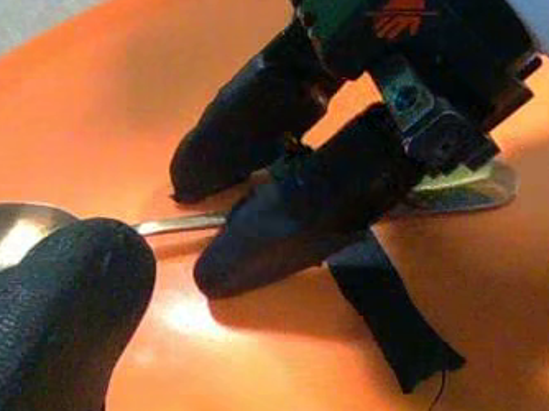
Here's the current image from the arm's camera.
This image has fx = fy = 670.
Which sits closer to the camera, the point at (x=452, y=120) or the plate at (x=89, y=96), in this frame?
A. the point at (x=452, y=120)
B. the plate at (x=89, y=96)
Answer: A
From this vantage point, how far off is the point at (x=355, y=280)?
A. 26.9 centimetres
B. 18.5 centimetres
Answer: B
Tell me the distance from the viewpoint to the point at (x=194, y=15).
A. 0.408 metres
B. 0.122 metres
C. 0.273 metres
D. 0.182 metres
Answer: C
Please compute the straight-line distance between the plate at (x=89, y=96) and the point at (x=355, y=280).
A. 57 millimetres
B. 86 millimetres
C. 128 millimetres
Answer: C
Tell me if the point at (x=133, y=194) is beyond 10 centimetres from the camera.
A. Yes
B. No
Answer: A
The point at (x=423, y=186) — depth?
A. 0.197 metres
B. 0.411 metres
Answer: A
